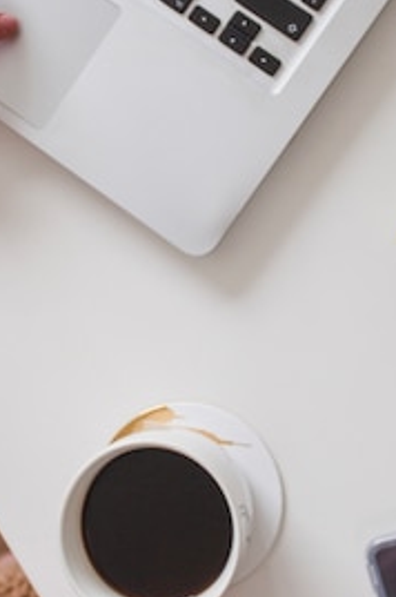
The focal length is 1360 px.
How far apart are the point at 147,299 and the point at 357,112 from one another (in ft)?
0.53

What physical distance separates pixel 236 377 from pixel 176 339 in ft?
0.13

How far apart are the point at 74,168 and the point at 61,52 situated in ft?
0.22

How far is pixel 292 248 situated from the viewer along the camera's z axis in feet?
2.59

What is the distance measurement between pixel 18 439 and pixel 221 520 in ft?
0.46

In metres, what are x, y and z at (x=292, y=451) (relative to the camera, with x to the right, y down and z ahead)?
(0.05, 0.09, 0.79)

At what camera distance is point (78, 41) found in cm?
77

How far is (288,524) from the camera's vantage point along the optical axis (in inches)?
31.2

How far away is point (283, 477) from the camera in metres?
0.79

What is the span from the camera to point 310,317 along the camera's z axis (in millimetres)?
788

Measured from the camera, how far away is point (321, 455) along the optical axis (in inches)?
31.1

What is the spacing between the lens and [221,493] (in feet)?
2.40

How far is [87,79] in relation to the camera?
30.3 inches

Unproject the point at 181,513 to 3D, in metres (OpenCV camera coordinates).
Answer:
(-0.01, 0.11, 0.73)

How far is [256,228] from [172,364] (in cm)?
9

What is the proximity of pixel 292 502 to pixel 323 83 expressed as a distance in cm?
24

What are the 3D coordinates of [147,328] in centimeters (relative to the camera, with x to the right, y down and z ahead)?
(-3, 2, 80)

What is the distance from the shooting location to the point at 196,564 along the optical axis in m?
0.74
